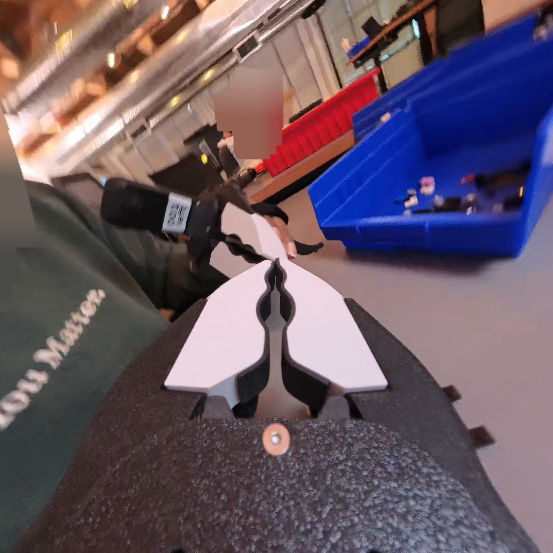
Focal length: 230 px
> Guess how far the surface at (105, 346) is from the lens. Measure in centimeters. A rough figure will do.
25 cm
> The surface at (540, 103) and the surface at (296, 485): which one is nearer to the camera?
the surface at (296, 485)
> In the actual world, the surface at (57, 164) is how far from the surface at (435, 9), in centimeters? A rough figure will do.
629 cm
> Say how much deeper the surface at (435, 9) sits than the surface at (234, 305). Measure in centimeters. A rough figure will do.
272 cm
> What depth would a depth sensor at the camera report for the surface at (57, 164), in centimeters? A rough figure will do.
431 cm
